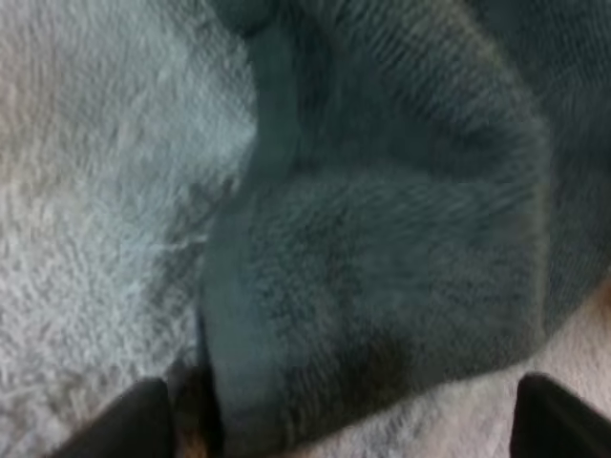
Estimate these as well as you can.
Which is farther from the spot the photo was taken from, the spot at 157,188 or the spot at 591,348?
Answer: the spot at 591,348
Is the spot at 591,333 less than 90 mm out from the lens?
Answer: nope
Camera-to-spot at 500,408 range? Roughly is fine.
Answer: 153 mm
